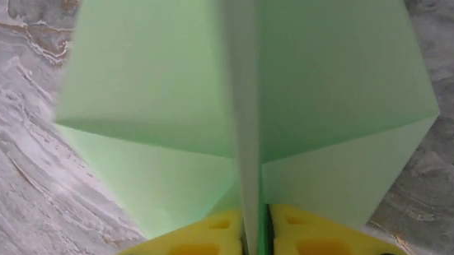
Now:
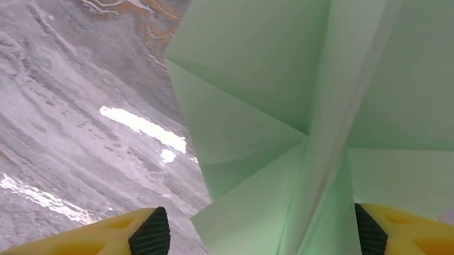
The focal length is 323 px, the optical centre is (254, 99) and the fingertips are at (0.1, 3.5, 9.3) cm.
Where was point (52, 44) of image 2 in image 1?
[36, 94]
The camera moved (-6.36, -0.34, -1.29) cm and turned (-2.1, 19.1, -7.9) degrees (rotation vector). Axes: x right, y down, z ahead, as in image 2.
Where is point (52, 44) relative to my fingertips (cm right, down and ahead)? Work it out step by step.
In image 1: (36, 94)
Lens distortion: small
Without the rotation = (36, 94) rotated by (2.1, -19.1, 7.9) degrees = (-172, 27)
Disparity in x = -172 - 52 = -224 px
Pixels from centre = -172 - 254 = -426 px
Depth = (focal length × move right - pixels from centre × move ahead) / disparity = (323 × (-6.36) - (-426) × (-1.29)) / (-224) = (-2054.28 - 549.54) / (-224) = -2603.82 / (-224) = 11.6 cm
Right of the camera = (x - centre x) × depth / focal length = (52 - 254) × 11.6 / 323 = -7.3 cm
Down from the camera = (y - centre y) × depth / focal length = (44 - 99) × 11.6 / 323 = -2.0 cm
Offset = (right, down, depth) - fingertips = (-7.3, -2.0, 11.6) - (0.1, 3.5, 9.3) = (-7.4, -5.5, 2.3) cm
Between the fingers? no
